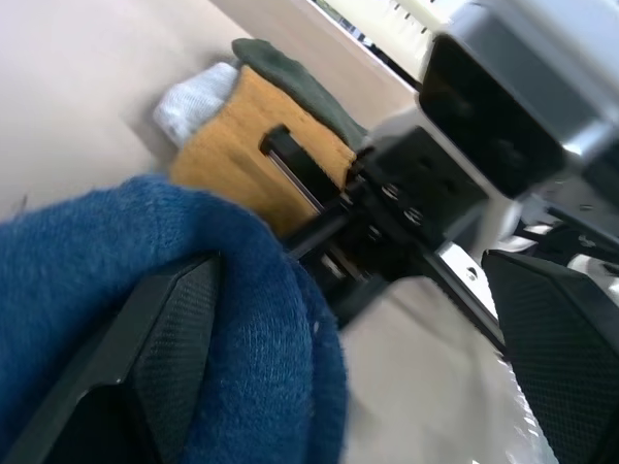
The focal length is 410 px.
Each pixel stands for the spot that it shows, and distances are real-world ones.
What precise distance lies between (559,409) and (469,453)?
0.11 m

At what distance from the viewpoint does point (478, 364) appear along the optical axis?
204mm

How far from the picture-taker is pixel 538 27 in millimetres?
74

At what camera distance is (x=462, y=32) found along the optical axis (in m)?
0.08

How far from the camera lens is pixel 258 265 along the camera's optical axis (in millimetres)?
100

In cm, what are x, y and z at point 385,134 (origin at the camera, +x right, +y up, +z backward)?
(2.4, 3.1, -13.0)

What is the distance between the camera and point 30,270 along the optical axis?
0.236ft

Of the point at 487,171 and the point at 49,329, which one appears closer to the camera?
the point at 49,329

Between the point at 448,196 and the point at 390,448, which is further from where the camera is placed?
the point at 390,448

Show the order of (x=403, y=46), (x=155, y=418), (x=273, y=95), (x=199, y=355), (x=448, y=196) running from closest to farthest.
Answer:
(x=155, y=418) < (x=199, y=355) < (x=448, y=196) < (x=273, y=95) < (x=403, y=46)

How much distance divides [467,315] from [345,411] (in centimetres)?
4.9

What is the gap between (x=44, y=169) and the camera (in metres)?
0.14

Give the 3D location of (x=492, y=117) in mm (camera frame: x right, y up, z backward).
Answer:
(39, 24, -85)

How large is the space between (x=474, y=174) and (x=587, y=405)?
0.223 ft

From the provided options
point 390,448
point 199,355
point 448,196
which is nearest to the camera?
point 199,355

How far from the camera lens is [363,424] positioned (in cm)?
14.0

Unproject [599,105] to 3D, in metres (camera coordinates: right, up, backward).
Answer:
(0.051, 0.022, -0.071)

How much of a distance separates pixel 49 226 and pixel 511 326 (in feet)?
0.32

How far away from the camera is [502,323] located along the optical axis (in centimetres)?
9.5

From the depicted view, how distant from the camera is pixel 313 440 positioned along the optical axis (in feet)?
0.31

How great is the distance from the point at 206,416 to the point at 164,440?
19 mm
